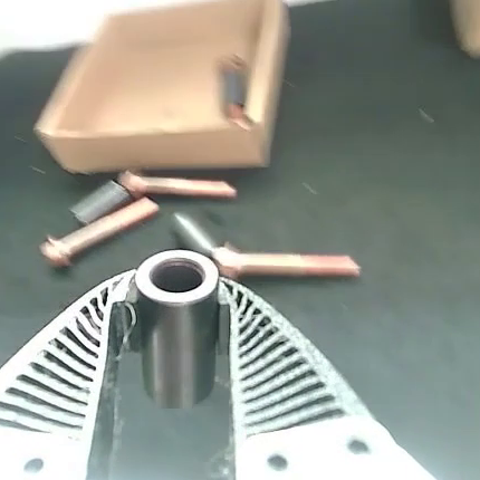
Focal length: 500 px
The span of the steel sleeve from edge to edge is 2.0 centimeters.
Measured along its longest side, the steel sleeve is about 4.3 centimeters.
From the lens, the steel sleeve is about 12.5 centimeters away.
